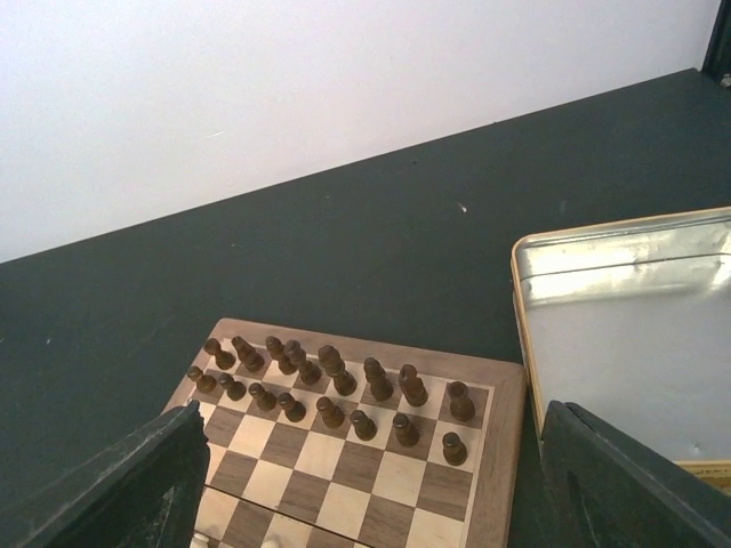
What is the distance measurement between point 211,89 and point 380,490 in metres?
0.49

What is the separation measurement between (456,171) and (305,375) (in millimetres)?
308

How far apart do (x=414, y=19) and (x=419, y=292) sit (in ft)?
1.04

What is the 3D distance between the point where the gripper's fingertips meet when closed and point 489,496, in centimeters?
21.7

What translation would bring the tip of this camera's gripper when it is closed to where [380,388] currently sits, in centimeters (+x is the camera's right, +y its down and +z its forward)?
(1.2, 5.0, 23.3)

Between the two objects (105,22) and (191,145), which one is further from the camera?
(191,145)

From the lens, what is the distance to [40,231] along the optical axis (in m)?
0.70

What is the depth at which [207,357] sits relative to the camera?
413 millimetres

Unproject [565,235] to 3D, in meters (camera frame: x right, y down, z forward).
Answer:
(0.163, -0.031, 0.353)

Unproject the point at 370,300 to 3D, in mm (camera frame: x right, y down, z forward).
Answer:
(9, 25, 433)

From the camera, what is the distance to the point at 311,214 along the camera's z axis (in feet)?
1.82

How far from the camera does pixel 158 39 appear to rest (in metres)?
0.51

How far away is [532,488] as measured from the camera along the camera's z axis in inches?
11.40

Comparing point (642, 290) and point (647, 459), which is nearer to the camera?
point (647, 459)

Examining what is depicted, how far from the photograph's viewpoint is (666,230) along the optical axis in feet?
1.12

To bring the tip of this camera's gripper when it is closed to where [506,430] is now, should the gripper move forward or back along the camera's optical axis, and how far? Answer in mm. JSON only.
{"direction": "forward", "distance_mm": 199}

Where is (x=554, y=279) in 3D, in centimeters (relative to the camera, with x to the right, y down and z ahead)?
(16.3, 0.3, 37.6)

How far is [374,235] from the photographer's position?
0.49 meters

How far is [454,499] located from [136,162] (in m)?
0.59

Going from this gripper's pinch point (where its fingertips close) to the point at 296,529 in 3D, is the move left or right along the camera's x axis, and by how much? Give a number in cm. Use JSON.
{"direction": "left", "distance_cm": 4.5}

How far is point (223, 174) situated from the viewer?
64.0 cm

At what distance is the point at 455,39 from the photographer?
521 mm

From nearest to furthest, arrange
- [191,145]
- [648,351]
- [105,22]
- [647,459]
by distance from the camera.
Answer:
1. [647,459]
2. [648,351]
3. [105,22]
4. [191,145]

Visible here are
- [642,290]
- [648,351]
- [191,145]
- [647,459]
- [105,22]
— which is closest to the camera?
[647,459]

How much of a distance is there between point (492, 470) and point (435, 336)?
0.13m

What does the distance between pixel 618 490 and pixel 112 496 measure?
0.243 ft

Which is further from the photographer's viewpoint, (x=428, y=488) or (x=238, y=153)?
(x=238, y=153)
